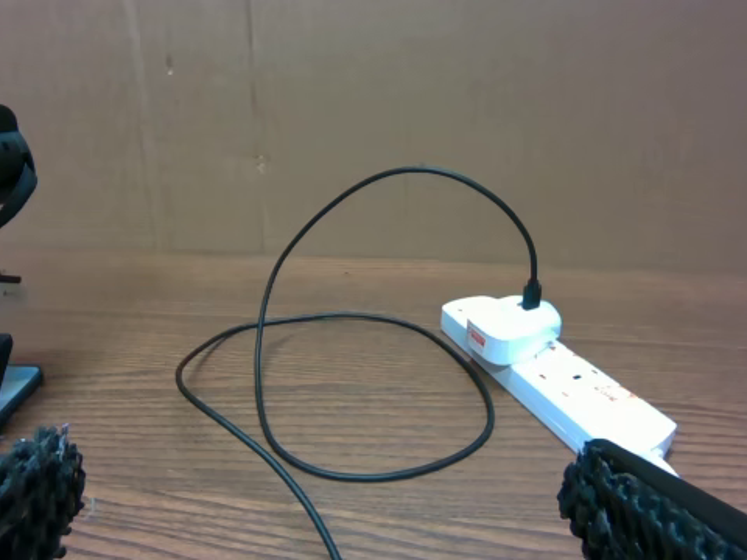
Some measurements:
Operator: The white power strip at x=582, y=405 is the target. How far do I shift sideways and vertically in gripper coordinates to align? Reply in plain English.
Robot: The alignment correction needed for the white power strip at x=582, y=405 in gripper coordinates is 17 cm to the right and 15 cm down.
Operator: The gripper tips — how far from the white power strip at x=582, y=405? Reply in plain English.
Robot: The separation between the fingertips and the white power strip at x=582, y=405 measures 30 cm.
